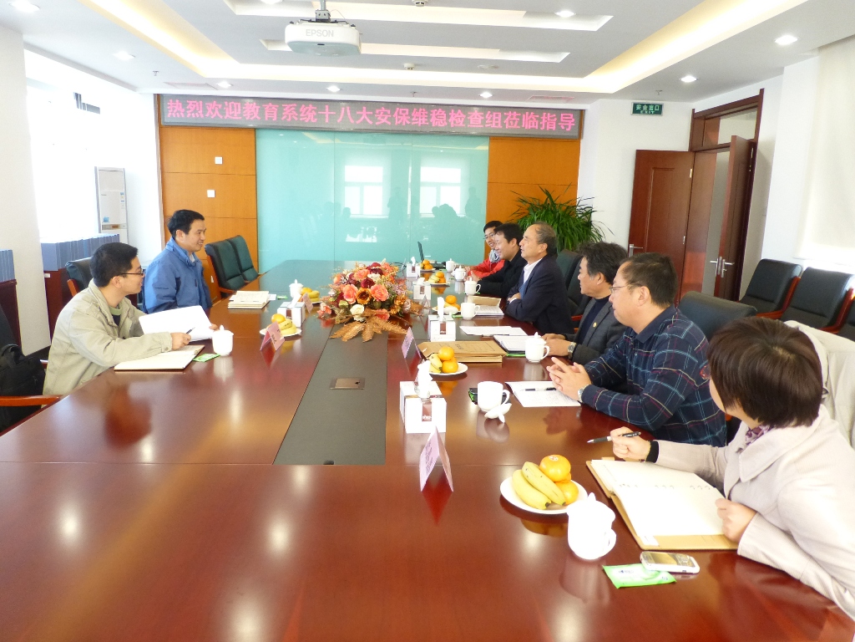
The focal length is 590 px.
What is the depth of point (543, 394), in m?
2.279
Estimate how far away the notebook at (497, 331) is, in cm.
340.0
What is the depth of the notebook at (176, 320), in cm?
282.8
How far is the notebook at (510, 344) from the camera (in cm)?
311.2
